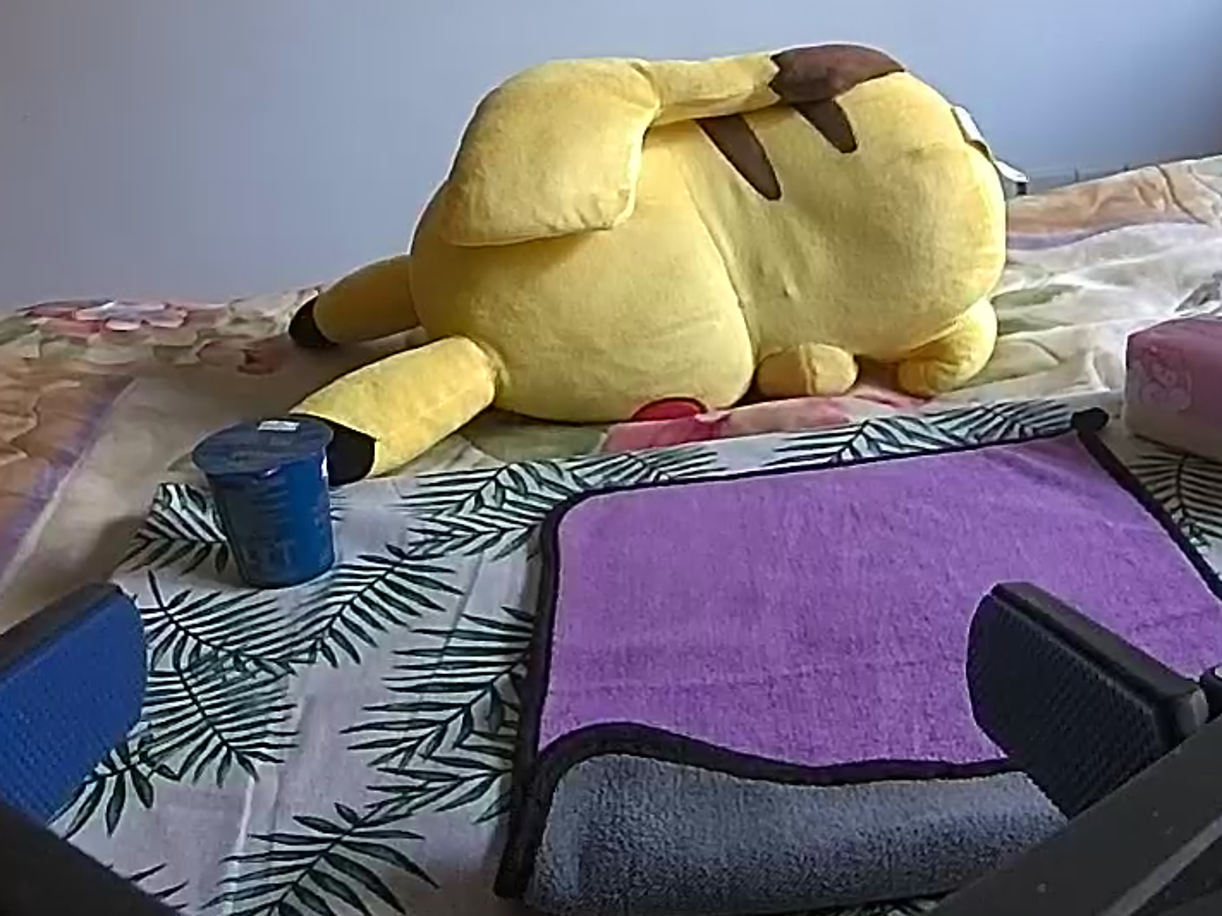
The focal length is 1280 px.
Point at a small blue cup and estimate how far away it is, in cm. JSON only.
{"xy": [265, 502], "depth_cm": 57.2}
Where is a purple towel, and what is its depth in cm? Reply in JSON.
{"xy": [827, 585], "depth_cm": 52.3}
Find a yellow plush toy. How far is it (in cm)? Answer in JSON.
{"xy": [707, 241], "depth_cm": 77.7}
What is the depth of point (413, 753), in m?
0.451
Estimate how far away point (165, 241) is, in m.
1.865
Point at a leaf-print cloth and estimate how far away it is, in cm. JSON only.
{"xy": [380, 655], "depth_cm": 52.1}
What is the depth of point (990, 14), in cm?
172.8
